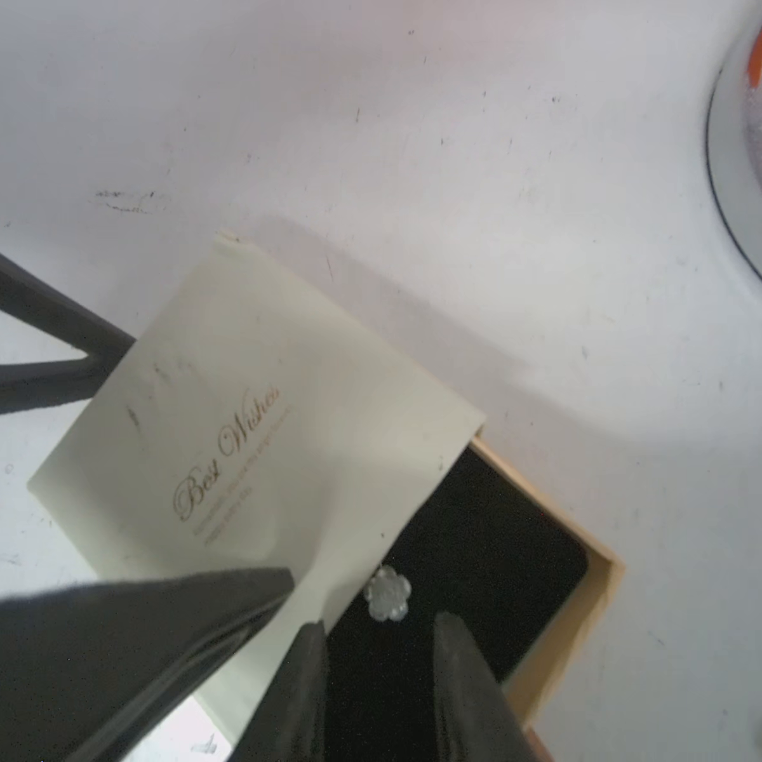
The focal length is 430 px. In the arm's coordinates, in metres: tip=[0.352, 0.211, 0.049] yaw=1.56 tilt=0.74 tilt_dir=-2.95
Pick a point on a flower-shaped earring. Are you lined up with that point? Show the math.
Flower-shaped earring: pixel (388, 594)
Where the gripper would land if lowered vertically: (368, 609)
Offset right in the picture ≈ 0.005 m
Offset up in the picture ≈ 0.003 m
Picture right, in the arm's axes = (cos(yaw), sin(yaw)) = (cos(1.56), sin(1.56)) = (0.011, 1.000)
Picture up, in the arm's axes = (-sin(yaw), cos(yaw)) = (-1.000, 0.011)
Move = offset right * picture right + offset up * picture up = 0.005 * (0.011, 1.000) + 0.003 * (-1.000, 0.011) = (-0.003, 0.005) m
Target = tip + move = (0.352, 0.211) + (-0.003, 0.005) = (0.349, 0.216) m
Length of the move = sqrt((-0.003)^2 + 0.005^2) = 0.006 m
Lined up (within 0.02 m)? 0.006 < 0.02, so yes
